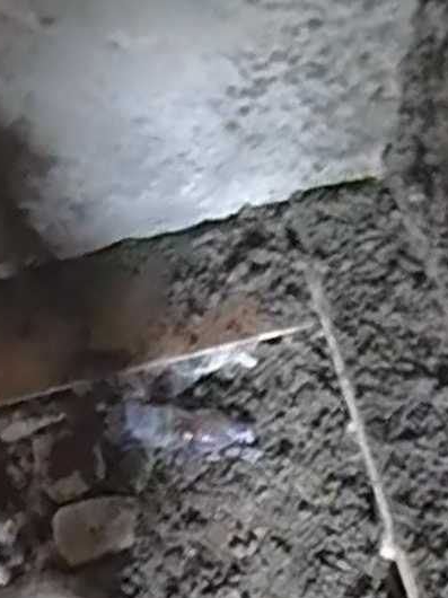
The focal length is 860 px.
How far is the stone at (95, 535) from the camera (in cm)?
136.8
